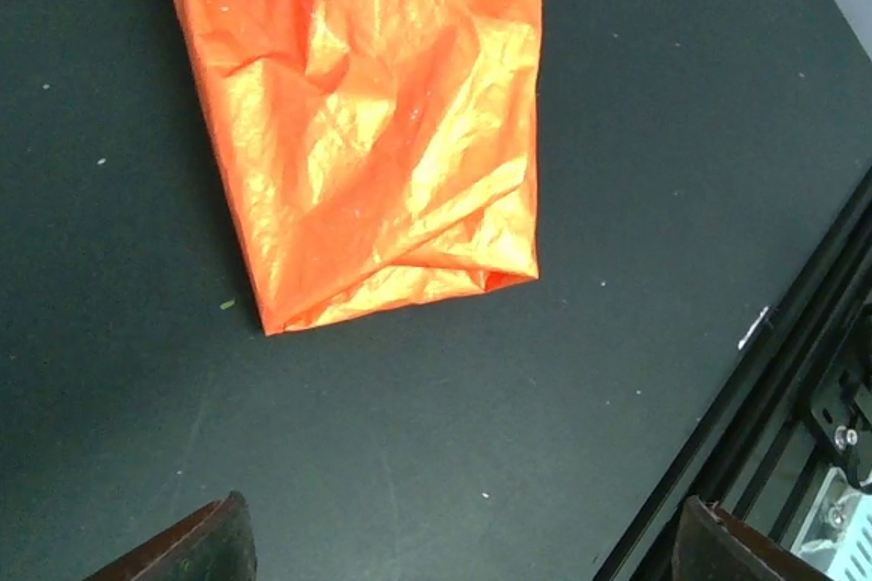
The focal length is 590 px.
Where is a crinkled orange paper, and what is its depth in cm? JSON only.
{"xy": [367, 89], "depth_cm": 21.3}
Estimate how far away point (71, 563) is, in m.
0.189
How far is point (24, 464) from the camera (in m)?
0.189
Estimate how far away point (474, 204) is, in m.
0.222
